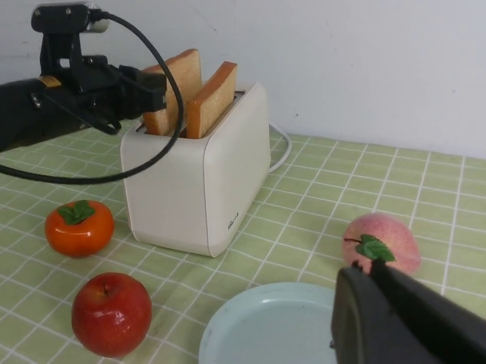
(1) Along the viewing direction, how far away is the orange persimmon at pixel (80, 224)? Tell me briefly.
Solution: 59.0cm.
(2) Determine whether the orange persimmon at pixel (80, 224) is wider than 4cm.
Solution: yep
